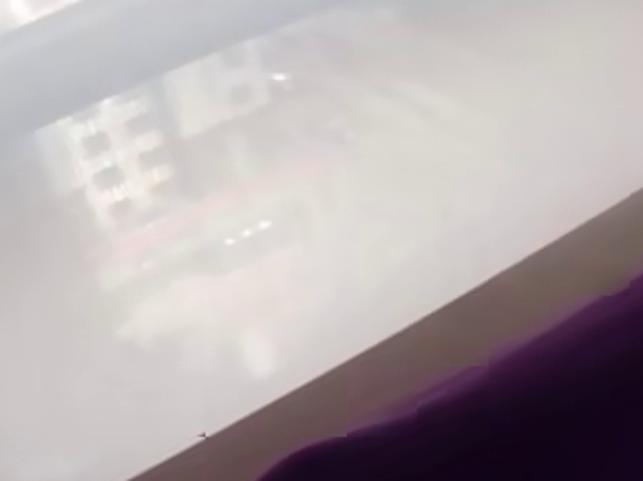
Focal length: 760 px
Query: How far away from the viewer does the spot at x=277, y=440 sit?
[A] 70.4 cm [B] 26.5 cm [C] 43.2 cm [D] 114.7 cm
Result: C
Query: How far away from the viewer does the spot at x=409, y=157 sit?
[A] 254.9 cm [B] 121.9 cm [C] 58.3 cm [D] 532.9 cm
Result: C
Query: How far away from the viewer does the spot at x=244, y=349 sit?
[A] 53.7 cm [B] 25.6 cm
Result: A
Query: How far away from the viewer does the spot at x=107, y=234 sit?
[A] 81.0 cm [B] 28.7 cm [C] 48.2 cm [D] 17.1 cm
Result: C
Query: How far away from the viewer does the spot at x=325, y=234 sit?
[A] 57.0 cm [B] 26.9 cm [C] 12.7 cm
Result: A
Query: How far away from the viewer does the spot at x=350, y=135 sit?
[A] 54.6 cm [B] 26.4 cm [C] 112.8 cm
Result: A
